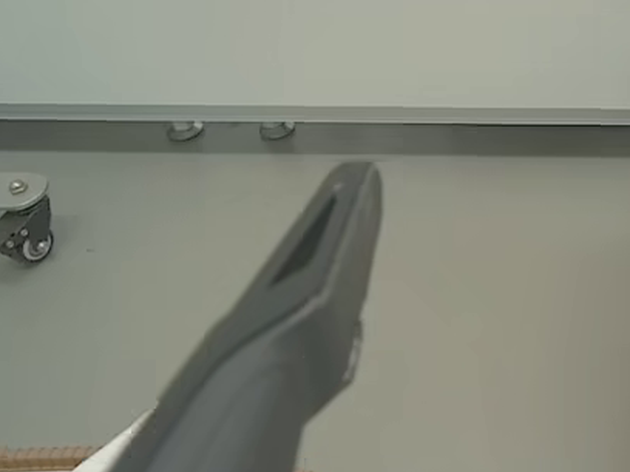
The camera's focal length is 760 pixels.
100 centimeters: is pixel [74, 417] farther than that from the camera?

Nope

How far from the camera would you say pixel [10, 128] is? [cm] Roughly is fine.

About 97 centimeters

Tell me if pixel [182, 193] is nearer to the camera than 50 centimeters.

Nope

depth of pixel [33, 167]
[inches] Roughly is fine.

About 36 inches

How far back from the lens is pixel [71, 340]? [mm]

About 722 millimeters

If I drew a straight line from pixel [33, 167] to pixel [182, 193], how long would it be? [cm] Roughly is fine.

About 18 centimeters

